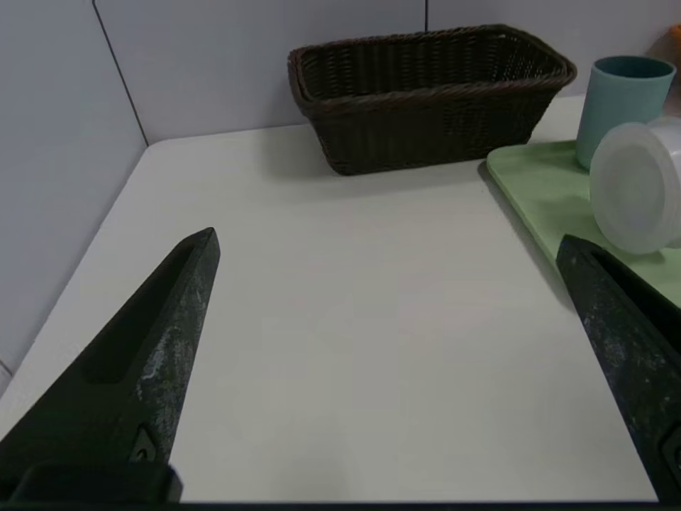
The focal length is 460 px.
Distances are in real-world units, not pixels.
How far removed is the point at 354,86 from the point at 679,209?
0.412 metres

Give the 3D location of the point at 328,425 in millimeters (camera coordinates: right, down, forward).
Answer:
(-7, 106, 285)

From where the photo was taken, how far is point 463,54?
23.47 inches

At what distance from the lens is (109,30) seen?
56.6 centimetres

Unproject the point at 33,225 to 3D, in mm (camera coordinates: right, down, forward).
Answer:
(-261, -26, 393)

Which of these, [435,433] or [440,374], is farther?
[440,374]

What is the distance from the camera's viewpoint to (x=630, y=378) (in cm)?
9.0

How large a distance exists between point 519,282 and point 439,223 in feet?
0.340

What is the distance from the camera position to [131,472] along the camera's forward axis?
0.199 ft

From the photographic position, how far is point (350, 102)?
43.8cm

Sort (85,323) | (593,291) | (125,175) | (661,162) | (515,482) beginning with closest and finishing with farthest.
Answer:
(593,291)
(515,482)
(661,162)
(85,323)
(125,175)

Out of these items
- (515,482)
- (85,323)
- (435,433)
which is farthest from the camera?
(85,323)

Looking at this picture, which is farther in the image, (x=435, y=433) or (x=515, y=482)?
(x=435, y=433)

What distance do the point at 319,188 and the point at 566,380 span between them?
0.321m

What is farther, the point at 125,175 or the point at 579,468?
the point at 125,175

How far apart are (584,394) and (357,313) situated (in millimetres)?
166

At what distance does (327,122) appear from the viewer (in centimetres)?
46.1

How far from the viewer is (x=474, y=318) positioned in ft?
1.122

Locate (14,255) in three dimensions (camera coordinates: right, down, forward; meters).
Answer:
(-0.258, 0.000, 0.365)

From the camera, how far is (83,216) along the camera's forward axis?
18.66 inches

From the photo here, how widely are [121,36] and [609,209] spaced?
1.919ft

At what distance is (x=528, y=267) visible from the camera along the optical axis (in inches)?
14.97

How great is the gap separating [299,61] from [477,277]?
344 millimetres
